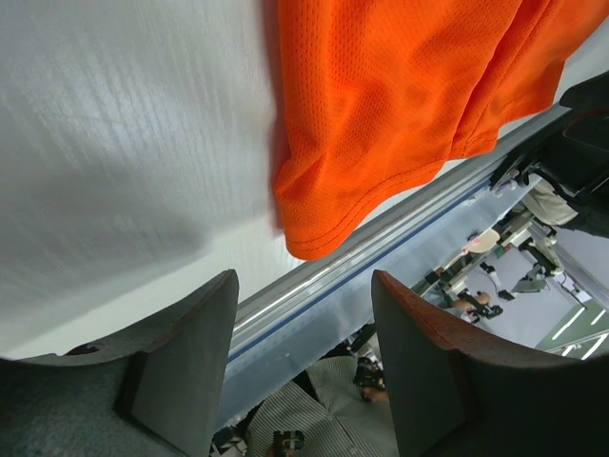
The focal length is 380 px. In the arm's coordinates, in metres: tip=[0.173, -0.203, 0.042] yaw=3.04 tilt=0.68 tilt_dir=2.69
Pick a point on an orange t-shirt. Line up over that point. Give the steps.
Orange t-shirt: at (401, 88)
Where the gripper would land: (248, 227)
Offset right in the picture ≈ 0.064 m
Offset up in the picture ≈ 0.048 m
Picture right, in the arm's axes = (cos(yaw), sin(yaw)) = (cos(3.04), sin(3.04)) = (-0.995, 0.101)
Picture up, in the arm's axes = (-sin(yaw), cos(yaw)) = (-0.101, -0.995)
Move = offset right · picture right + offset up · picture up = 0.064 · (-0.995, 0.101) + 0.048 · (-0.101, -0.995) = (-0.069, -0.041) m
Goal = tip + move = (0.173, -0.203) + (-0.069, -0.041) = (0.104, -0.244) m
Distance to move = √((-0.069)² + (-0.041)²) = 0.080 m
Lined up to begin with (within 0.02 m)? 0.080 ≥ 0.02, so no
